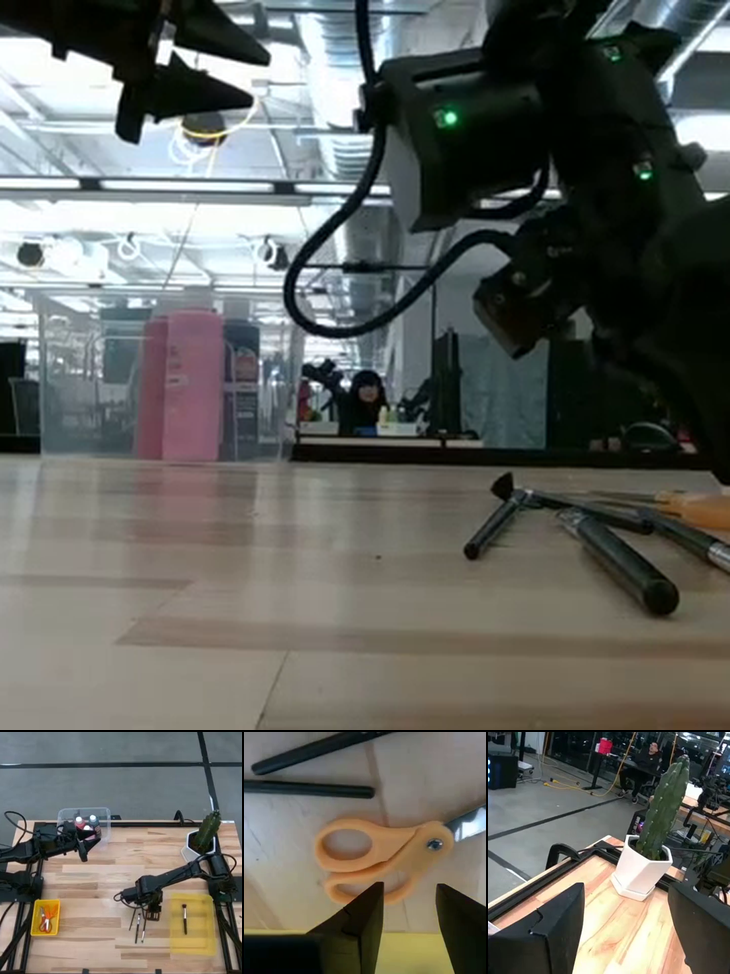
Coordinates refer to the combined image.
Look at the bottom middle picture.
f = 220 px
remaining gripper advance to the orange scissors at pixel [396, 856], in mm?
That'd be 5 mm.
